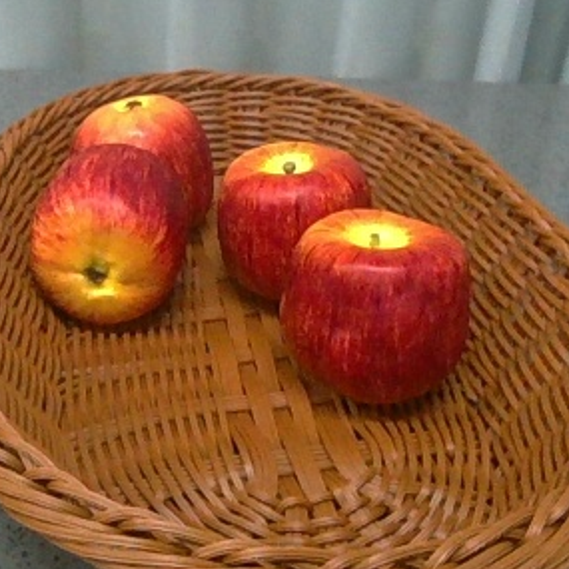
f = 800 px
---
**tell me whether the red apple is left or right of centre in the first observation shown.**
left

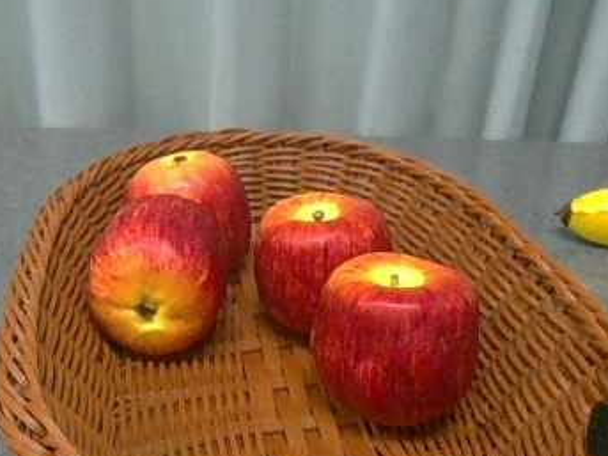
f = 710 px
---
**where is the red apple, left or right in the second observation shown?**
left

